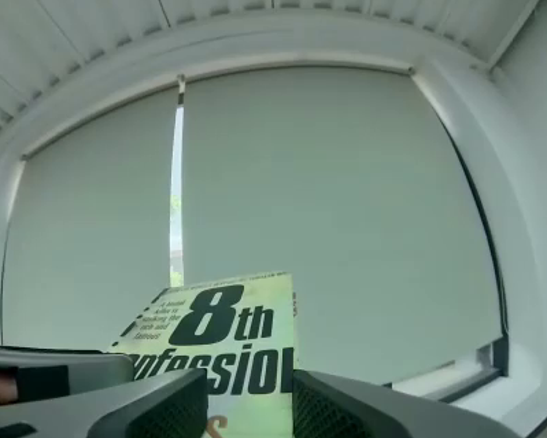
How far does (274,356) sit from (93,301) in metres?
1.165

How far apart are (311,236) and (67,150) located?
6.228ft

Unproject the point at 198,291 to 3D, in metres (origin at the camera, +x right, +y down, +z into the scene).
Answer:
(-0.075, 0.071, 0.188)

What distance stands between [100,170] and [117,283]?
765mm

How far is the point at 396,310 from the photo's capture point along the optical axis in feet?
2.614

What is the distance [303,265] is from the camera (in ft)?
2.810

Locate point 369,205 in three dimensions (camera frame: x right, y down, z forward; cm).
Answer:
(45.6, -7.7, 98.0)

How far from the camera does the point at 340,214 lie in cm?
95.3

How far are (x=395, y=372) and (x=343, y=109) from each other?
1.410 meters

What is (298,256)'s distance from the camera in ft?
2.860

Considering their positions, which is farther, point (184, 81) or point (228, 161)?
point (184, 81)

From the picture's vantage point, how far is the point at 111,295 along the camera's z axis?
0.777 m

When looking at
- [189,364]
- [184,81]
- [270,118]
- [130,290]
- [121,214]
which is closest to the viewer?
[189,364]

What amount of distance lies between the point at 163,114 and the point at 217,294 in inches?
56.66

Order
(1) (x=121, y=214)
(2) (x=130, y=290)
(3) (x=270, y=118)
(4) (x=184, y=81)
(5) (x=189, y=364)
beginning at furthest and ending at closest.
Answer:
1. (4) (x=184, y=81)
2. (3) (x=270, y=118)
3. (1) (x=121, y=214)
4. (2) (x=130, y=290)
5. (5) (x=189, y=364)

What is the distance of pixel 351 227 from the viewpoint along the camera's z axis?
0.932m

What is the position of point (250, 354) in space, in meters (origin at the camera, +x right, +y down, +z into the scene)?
(-0.013, 0.085, 0.111)

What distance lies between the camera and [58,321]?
0.708 meters

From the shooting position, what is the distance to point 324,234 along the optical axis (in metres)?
0.914

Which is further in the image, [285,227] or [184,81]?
[184,81]

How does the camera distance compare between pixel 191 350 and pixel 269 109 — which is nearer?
pixel 191 350

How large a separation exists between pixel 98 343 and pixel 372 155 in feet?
5.662

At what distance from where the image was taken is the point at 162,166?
1047mm
